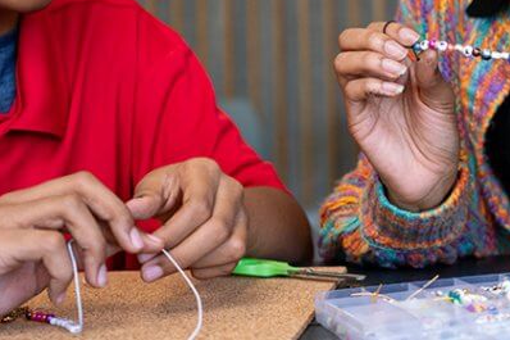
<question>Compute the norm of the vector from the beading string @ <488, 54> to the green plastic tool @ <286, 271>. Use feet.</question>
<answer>0.7</answer>
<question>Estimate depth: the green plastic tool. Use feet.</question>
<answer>4.2</answer>
